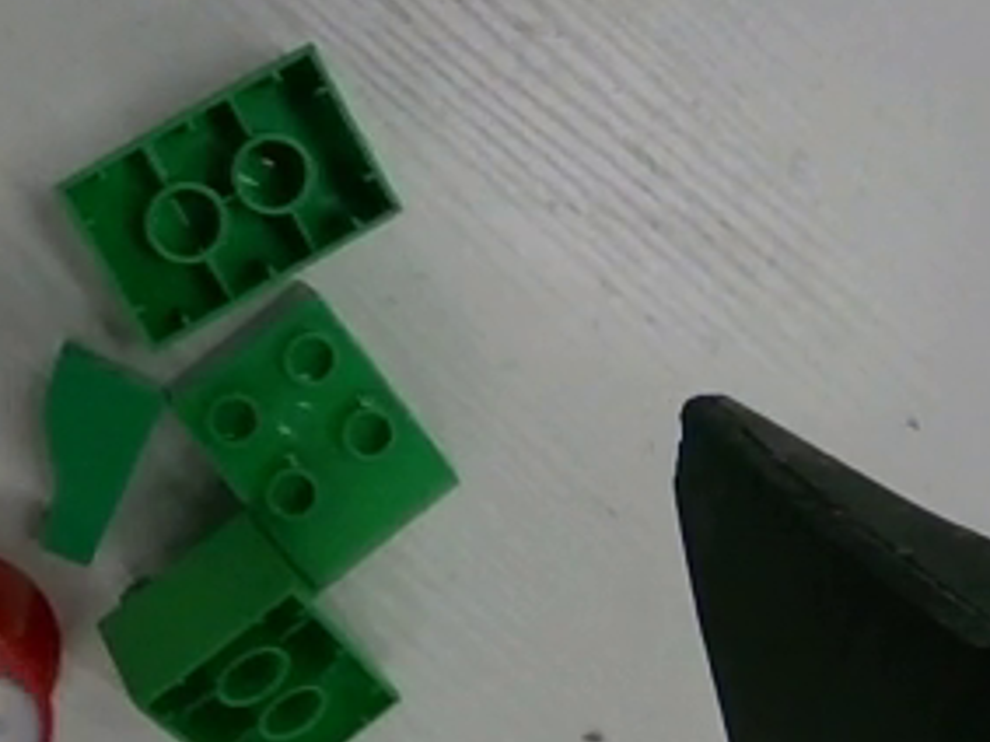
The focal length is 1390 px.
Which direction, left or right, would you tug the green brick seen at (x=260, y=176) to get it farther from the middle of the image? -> Left.
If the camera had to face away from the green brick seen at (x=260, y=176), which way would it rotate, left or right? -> Right.
